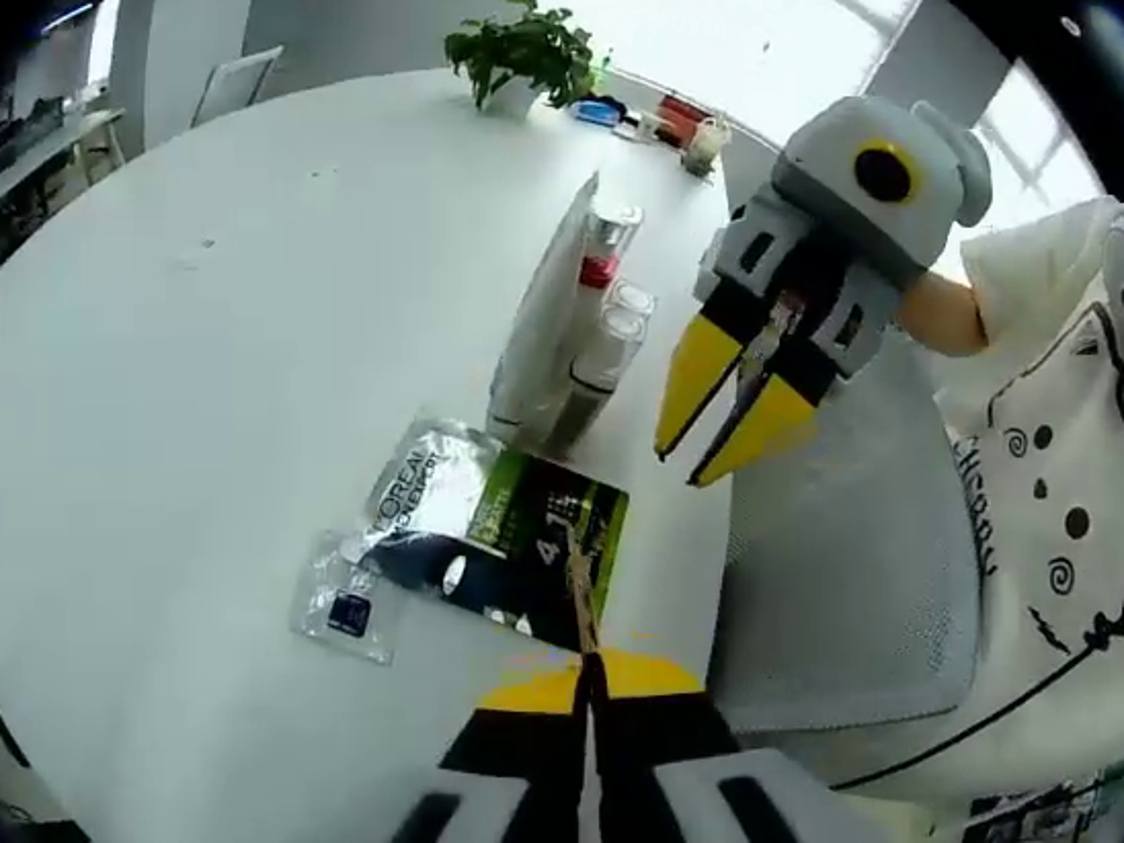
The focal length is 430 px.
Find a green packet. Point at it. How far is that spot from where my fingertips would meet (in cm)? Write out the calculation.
Where the fingertips would meet: at (566, 622), depth ~ 12.4 cm
Green packet: at (468, 513), depth ~ 25.6 cm
Ahead = object depth - fingertip depth = 25.6 - 12.4 = 13.2 cm
Right of the fingertips ~ -6.2 cm
Down from the fingertips ~ -1.5 cm
Total distance = sqrt(ahead**2 + right**2 + down**2) = sqrt(13.2**2 + (-6.2)**2 + (-1.5)**2) = 14.7 cm
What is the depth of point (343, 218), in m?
0.383
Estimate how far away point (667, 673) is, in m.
0.089
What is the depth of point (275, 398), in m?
0.250
